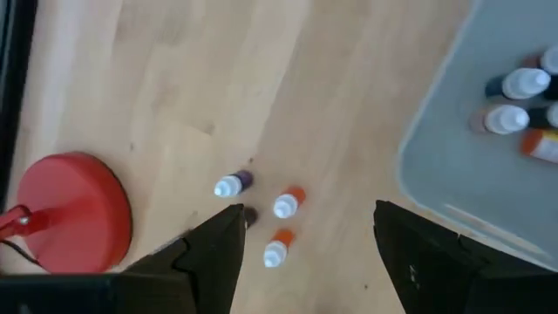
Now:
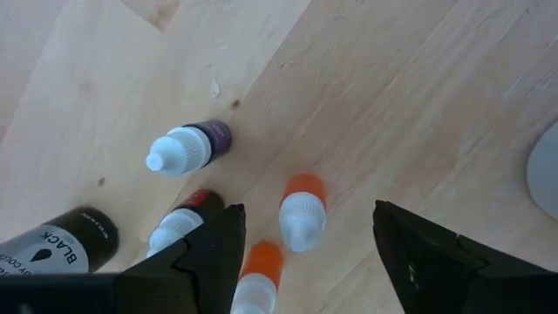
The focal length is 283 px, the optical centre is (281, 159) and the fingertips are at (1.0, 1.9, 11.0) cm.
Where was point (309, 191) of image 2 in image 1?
[290, 191]
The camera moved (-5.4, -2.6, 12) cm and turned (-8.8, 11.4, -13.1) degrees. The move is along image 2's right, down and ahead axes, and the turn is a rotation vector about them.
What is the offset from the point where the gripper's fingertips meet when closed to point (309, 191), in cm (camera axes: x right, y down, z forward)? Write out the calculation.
Same point in image 1: (290, 191)
Lens distortion: small
With the camera's turn undone = (290, 191) rotated by (8.8, -11.4, 13.1) degrees = (231, 143)
Parallax in x = 231 − 309 = -78 px
Pixels from centre = 231 − 281 = -50 px
Depth = (focal length × move right − pixels from centre × move ahead) / parallax = (283 × (-5.4) − (-50) × 12) / (-78) = (-1528.2 − (-600)) / (-78) = -928.2 / (-78) = 11.9 cm
Right of the camera = (x − centre x) × depth / focal length = (309 − 281) × 11.9 / 283 = 1.2 cm
Down from the camera = (y − centre y) × depth / focal length = (191 − 159) × 11.9 / 283 = 1.3 cm
Offset = (right, down, depth) − fingertips = (1.2, 1.3, 11.9) − (1.0, 1.9, 11.0) = (0.2, -0.6, 0.9) cm
Between the fingers? maybe
